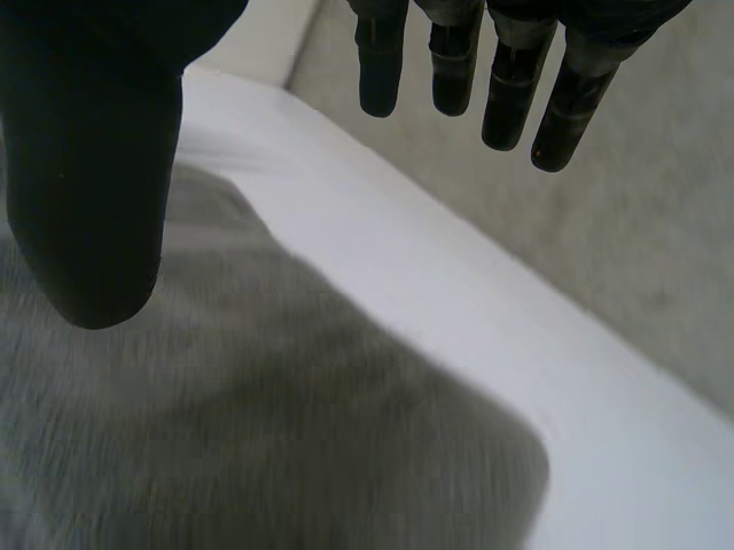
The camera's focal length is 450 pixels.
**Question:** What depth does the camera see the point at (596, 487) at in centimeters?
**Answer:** about 31.0 cm

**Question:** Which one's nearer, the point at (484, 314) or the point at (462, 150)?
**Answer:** the point at (484, 314)

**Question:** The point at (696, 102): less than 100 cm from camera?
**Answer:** yes

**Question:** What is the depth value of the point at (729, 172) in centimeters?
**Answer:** about 53.1 cm

